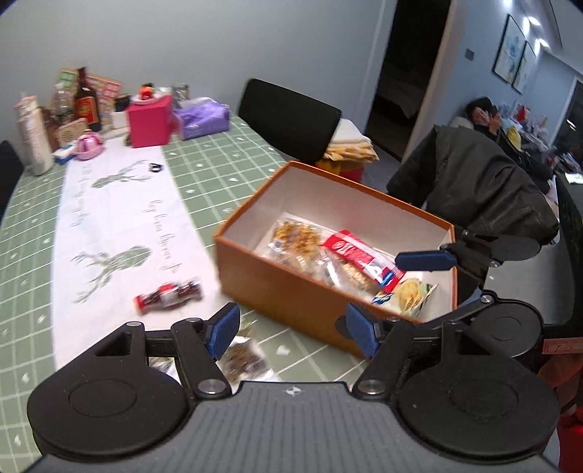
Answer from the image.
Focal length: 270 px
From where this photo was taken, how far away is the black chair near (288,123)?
753 mm

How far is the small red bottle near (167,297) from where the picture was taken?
329 mm

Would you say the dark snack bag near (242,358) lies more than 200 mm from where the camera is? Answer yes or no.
yes

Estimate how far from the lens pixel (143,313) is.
331 mm

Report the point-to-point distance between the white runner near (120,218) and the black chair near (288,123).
535 mm

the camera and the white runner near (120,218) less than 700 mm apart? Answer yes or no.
yes

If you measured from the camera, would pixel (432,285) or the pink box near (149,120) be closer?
pixel (432,285)

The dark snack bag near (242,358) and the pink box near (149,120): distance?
635 mm

